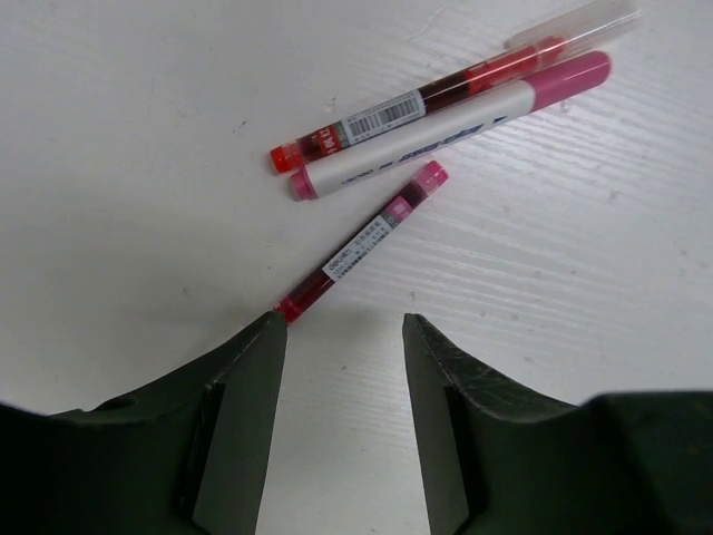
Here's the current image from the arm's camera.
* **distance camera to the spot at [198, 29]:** 153 millimeters
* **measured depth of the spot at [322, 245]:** 169 millimeters
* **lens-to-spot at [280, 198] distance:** 165 millimeters
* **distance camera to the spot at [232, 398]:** 90 millimeters
